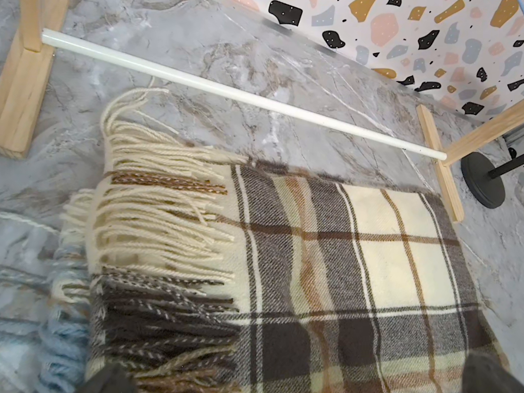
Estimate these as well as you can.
To get the wooden block at x=19, y=90 sliding toward the fringe at x=158, y=329, which side of it do I hit, left or right, camera view?
Left.

With the camera's leftward direction counted as positive, is the sideways correction the gripper needs to line up with the wooden block at x=19, y=90 positive or negative?
Positive.

If the fringe at x=158, y=329 were moved farther out on its current side of the gripper, which way would it go in the image, left or right?
Left.

